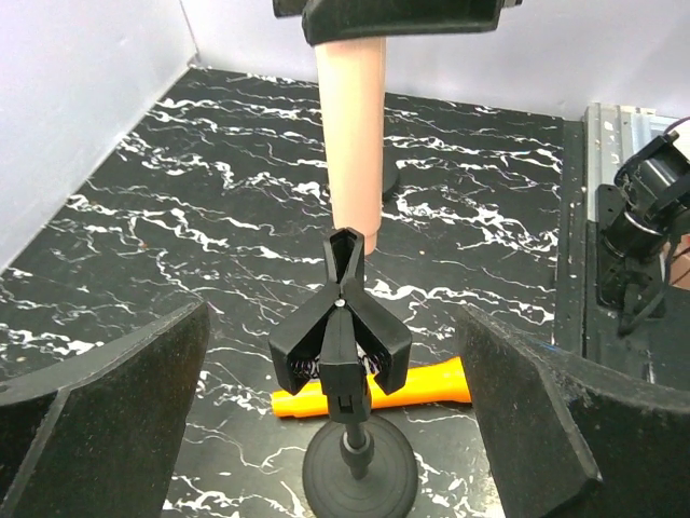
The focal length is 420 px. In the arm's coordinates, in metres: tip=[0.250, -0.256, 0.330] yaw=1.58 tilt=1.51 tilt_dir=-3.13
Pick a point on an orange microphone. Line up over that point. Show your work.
Orange microphone: at (432, 383)
Spot straight below the gripper: (333, 324)
Gap right in the picture ≈ 0.079 m
Gap up in the picture ≈ 0.076 m (as if seen from straight overhead; perspective puts the point's pixel below the landing spot)
Picture right, in the arm's axes = (cos(yaw), sin(yaw)) = (cos(1.58), sin(1.58)) = (-0.009, 1.000)
Picture up, in the arm's axes = (-sin(yaw), cos(yaw)) = (-1.000, -0.009)
Move = gap right × picture right + gap up × picture up = 0.079 × (-0.009, 1.000) + 0.076 × (-1.000, -0.009) = (-0.077, 0.078) m
Goal = tip + move = (0.250, -0.256) + (-0.077, 0.078) = (0.173, -0.178) m
Length of the move = √((-0.077)² + 0.078²) = 0.110 m
Already lined up (within 0.02 m)? 0.110 ≥ 0.02, so no
